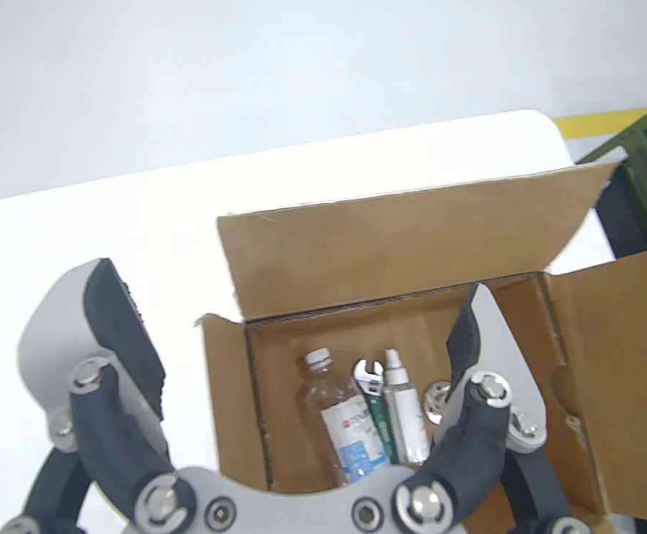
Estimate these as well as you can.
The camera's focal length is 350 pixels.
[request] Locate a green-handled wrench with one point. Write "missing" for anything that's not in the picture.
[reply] (375,405)
